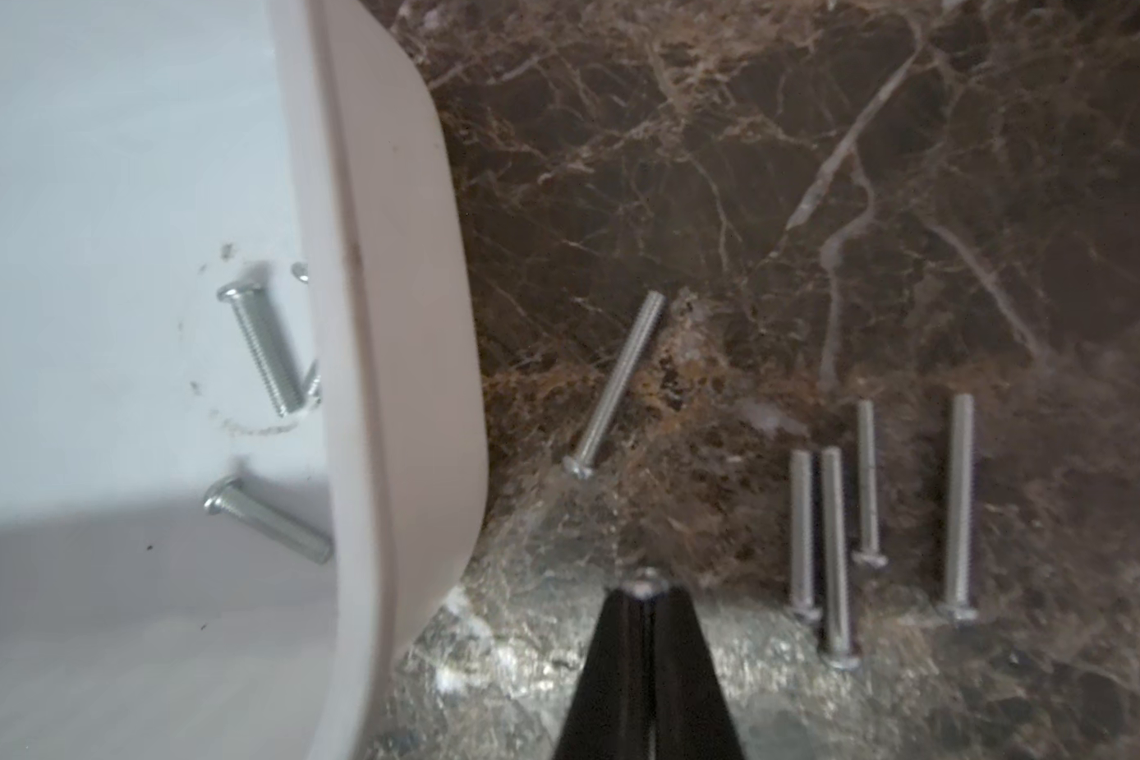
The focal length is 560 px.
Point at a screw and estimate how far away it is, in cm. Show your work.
Location: (580, 462)
Endpoints: (573, 475), (663, 295)
Apparent size = sqrt((663 - 573)^2 + (475 - 295)^2) = 201 px
True size: about 4.4 cm
Distance from the camera = focal length * true size / apparent size = 560 * 4.4 / 201 = 12.3 cm
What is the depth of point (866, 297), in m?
0.124
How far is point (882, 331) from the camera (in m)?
0.123
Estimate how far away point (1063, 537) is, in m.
0.117
